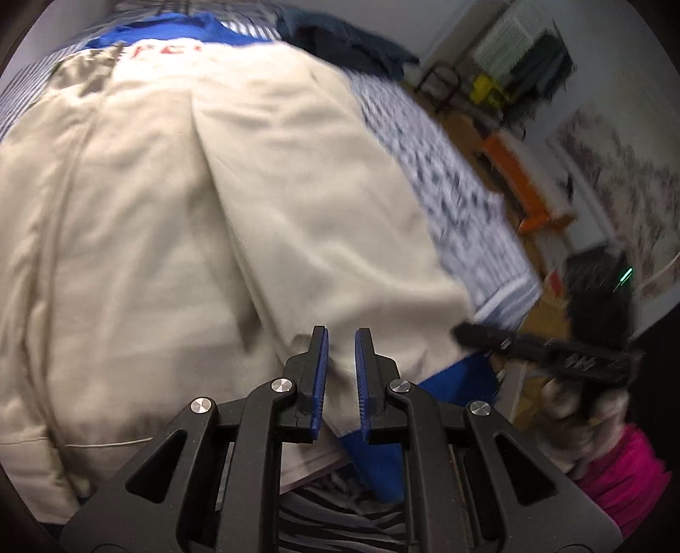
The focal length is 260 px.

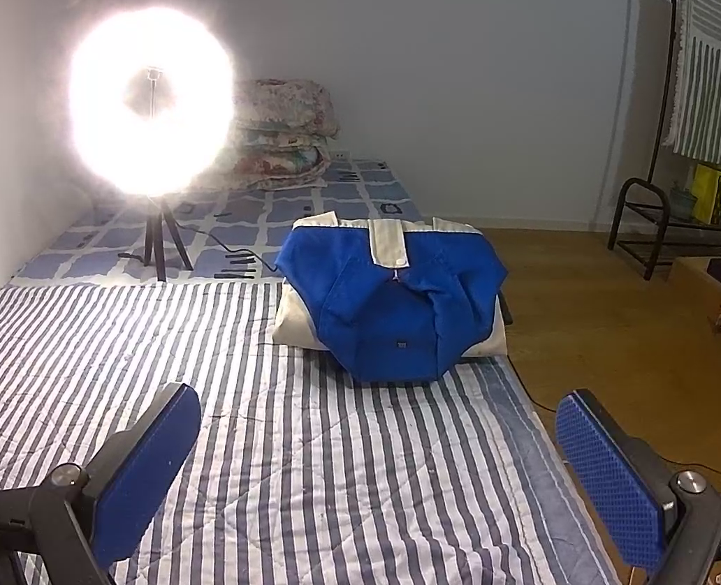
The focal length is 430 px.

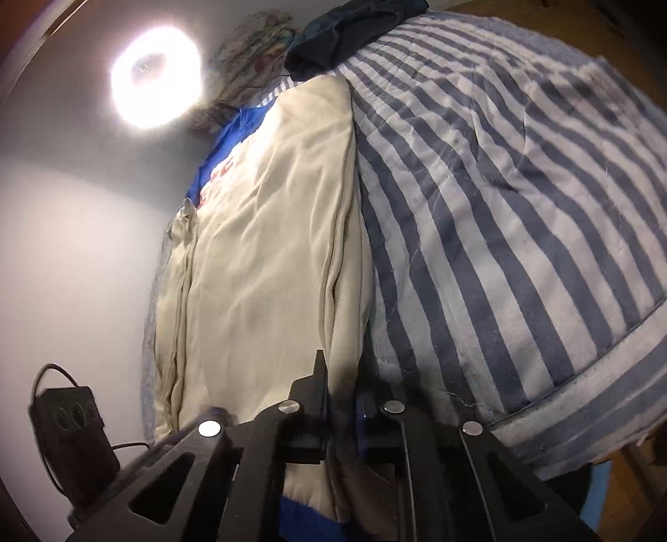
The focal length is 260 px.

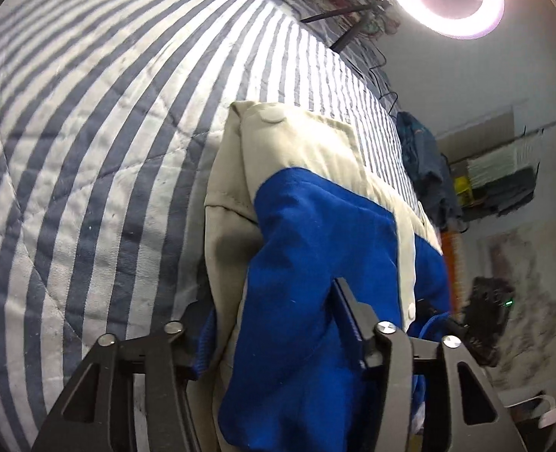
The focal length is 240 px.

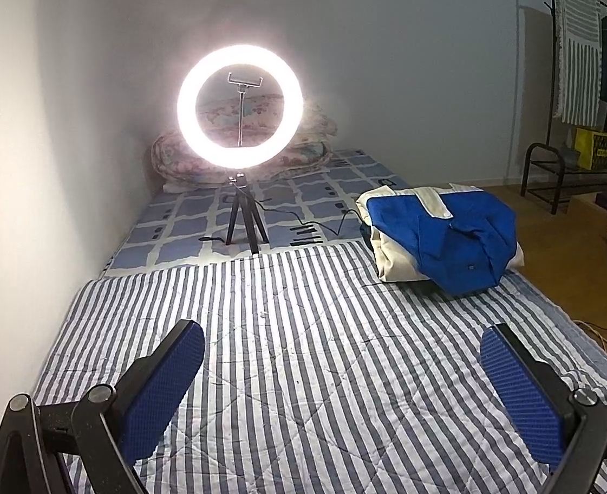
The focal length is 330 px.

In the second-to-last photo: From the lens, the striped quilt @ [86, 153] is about 4.0 inches away.
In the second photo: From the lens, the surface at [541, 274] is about 64.1 inches away.
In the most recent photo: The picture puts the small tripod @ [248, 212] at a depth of 32.1 inches.
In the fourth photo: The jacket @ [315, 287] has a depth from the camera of 3.9 inches.
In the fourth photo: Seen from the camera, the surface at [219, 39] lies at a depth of 7.7 inches.
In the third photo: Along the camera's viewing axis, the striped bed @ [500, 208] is 4.1 inches out.
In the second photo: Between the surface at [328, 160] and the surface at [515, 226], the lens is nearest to the surface at [328, 160].
